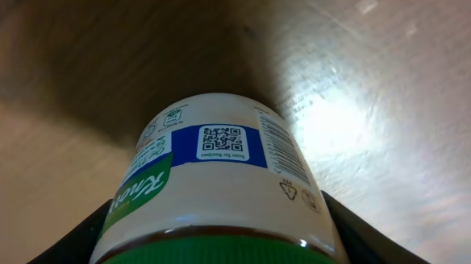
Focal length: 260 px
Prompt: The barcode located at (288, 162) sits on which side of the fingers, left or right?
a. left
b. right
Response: b. right

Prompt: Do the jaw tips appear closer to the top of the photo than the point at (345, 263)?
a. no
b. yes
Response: b. yes

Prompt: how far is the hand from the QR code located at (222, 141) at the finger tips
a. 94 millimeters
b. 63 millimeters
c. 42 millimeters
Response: c. 42 millimeters

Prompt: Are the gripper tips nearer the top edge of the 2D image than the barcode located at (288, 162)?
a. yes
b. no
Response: b. no

